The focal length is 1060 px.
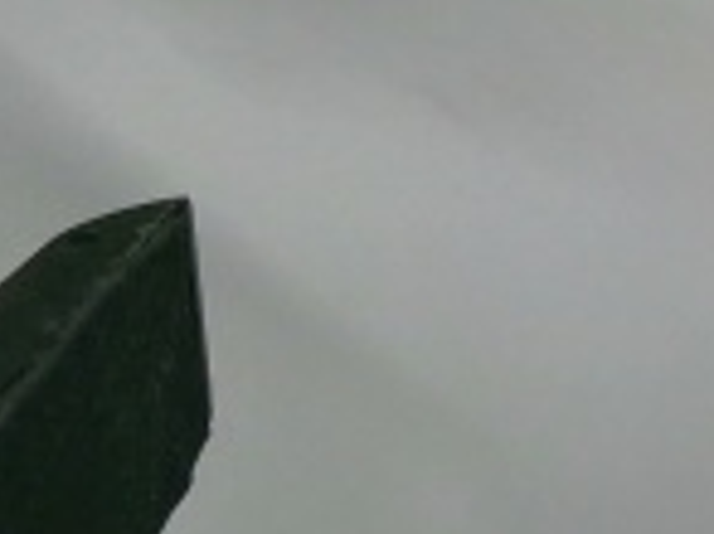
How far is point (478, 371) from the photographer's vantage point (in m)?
0.200

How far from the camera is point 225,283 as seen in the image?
206mm

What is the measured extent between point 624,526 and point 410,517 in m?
0.038

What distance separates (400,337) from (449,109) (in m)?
0.074

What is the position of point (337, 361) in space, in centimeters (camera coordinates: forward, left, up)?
(19.7, 0.3, -1.7)

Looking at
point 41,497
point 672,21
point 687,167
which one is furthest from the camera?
point 672,21

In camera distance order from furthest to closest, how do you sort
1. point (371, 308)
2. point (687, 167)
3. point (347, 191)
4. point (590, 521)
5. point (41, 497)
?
point (687, 167) → point (347, 191) → point (371, 308) → point (590, 521) → point (41, 497)

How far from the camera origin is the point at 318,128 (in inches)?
9.49

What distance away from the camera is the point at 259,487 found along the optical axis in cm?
17.7

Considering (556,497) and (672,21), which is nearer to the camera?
(556,497)

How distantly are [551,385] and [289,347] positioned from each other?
0.050 meters

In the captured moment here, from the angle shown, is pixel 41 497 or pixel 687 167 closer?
pixel 41 497

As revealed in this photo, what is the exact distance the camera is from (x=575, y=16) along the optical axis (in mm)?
295

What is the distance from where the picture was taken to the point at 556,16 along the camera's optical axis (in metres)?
0.293

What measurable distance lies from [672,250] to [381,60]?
8.6cm

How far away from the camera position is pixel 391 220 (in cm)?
22.4

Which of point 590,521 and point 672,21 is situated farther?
point 672,21

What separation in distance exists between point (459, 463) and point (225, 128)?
0.094 metres

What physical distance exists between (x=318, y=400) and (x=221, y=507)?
0.026m

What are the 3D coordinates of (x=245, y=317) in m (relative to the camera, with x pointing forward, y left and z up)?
(0.200, 0.019, -0.009)

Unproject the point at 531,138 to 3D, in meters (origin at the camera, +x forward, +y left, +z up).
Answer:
(0.252, -0.043, 0.031)

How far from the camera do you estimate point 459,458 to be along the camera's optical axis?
18.6cm

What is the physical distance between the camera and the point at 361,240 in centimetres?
21.9
